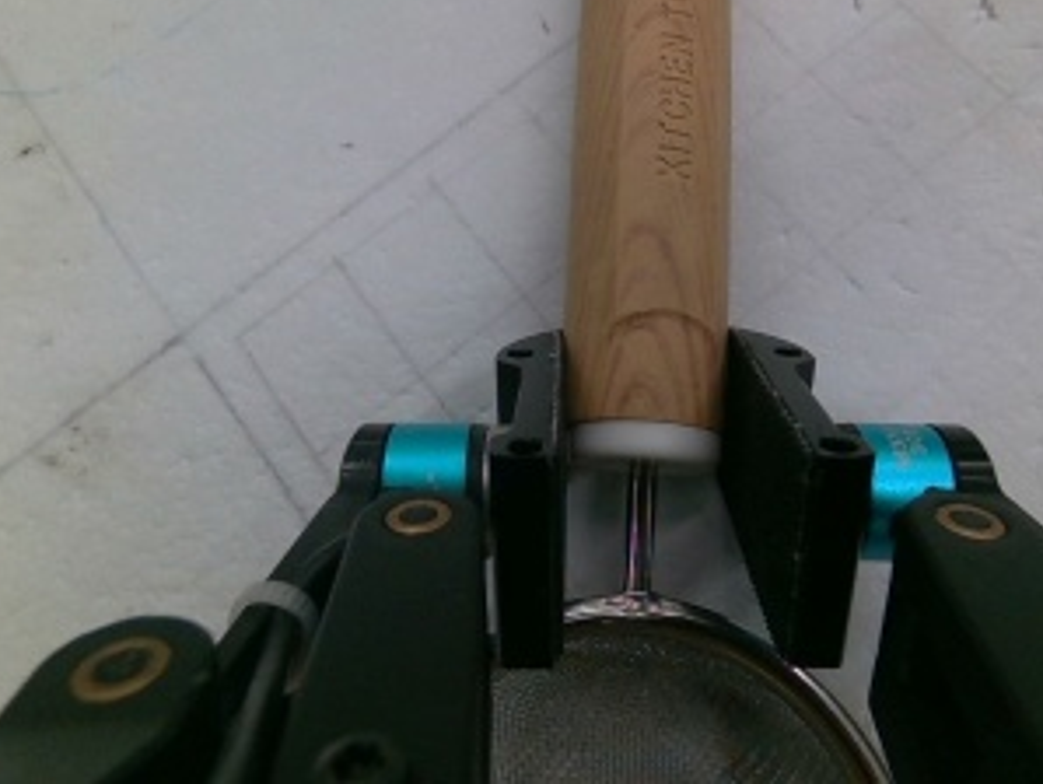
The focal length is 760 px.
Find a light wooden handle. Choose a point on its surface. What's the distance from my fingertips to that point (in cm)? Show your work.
Where the fingertips would meet: at (643, 406), depth ≈ 11.2 cm
Light wooden handle: at (649, 229), depth ≈ 8.5 cm
Forward = object depth − fingertip depth = 8.5 − 11.2 = -2.7 cm
Right of the fingertips ≈ -0.2 cm
Down from the fingertips ≈ -2.2 cm
Distance = √(forward² + right² + down²) = √((-2.7)² + (-0.2)² + (-2.2)²) = 3.5 cm
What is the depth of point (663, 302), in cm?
8.4
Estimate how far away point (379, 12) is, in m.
0.132
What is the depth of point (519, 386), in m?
0.085
